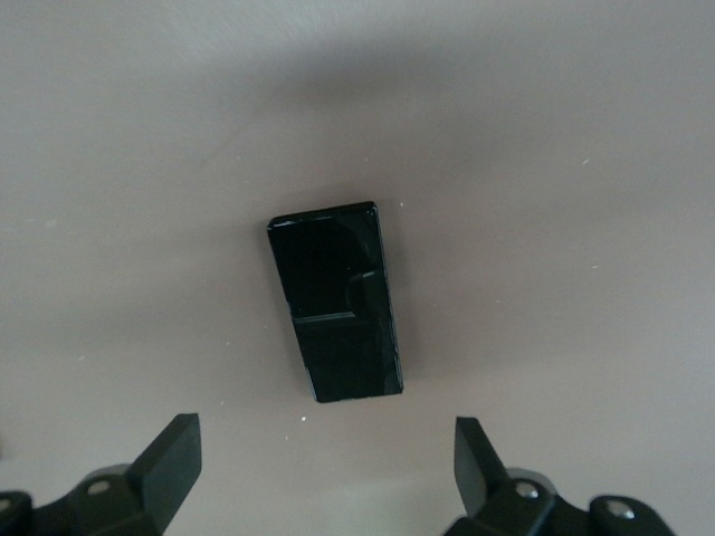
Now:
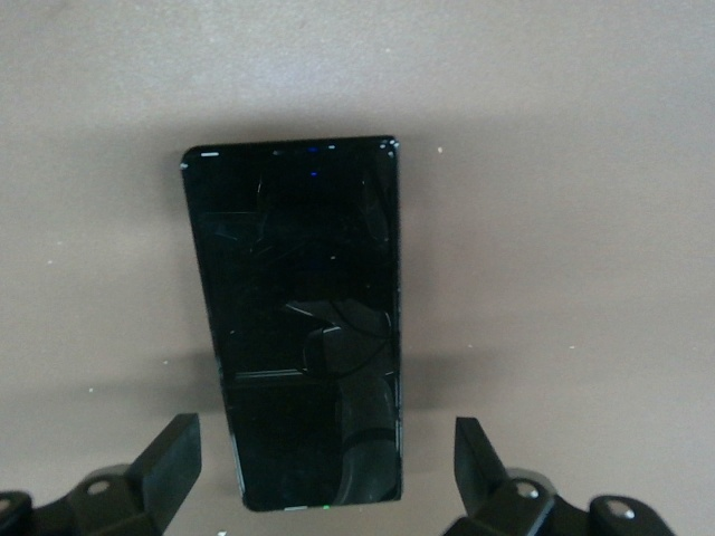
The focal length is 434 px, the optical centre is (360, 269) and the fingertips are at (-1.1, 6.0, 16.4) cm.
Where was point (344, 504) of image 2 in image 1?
[375, 395]
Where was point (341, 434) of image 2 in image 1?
[383, 361]
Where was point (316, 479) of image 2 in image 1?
[356, 383]
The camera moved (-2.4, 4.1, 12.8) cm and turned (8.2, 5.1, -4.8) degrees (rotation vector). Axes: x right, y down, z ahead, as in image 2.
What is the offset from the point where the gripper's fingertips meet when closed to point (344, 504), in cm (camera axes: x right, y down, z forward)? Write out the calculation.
Match in image 1: (375, 395)
Lens distortion: small
Corrected for the turn = (375, 395) rotated by (-8.2, -5.1, 4.8) degrees = (322, 465)
Disparity in y = 465 − 504 = -39 px
Pixels from centre = 465 − 269 = 196 px
Depth = (focal length × move down − pixels from centre × move ahead) ÷ disparity = (434 × 4.1 − 196 × 12.8) ÷ (-39) = (1779.4 − 2508.8) ÷ (-39) = -729.4 ÷ (-39) = 18.7 cm
Right of the camera = (x − centre x) × depth ÷ focal length = (344 − 360) × 18.7 ÷ 434 = -0.7 cm
Down from the camera = (y − centre y) × depth ÷ focal length = (504 − 269) × 18.7 ÷ 434 = 10.1 cm
From the fingertips = (right, down, depth) − fingertips = (-0.7, 10.1, 18.7) − (-1.1, 6.0, 16.4) = (0.4, 4.1, 2.3) cm
Between the fingers? no
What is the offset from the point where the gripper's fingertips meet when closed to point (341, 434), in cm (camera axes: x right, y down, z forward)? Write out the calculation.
Match in image 1: (383, 361)
Lens distortion: small
Corrected for the turn = (383, 361) rotated by (-8.2, -5.1, 4.8) degrees = (334, 428)
Disparity in x = 334 − 341 = -7 px, too small to triangulate
Depth by eye ≈ 18.0 cm
Right of the camera = (x − centre x) × depth ÷ focal length = (341 − 360) × 18.0 ÷ 434 = -0.8 cm
Down from the camera = (y − centre y) × depth ÷ focal length = (434 − 269) × 18.0 ÷ 434 = 6.8 cm
From the fingertips = (right, down, depth) − fingertips = (-0.8, 6.8, 18.0) − (-1.1, 6.0, 16.4) = (0.3, 0.8, 1.6) cm
Between the fingers? no
